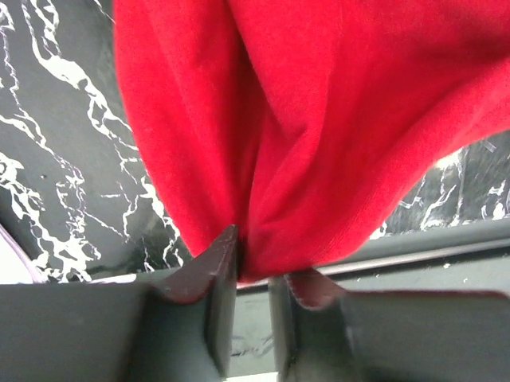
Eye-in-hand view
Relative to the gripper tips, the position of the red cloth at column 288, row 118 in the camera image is higher.
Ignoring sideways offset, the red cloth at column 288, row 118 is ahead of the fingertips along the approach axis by 4.6 cm.
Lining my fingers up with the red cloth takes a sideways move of 1.7 cm to the right.
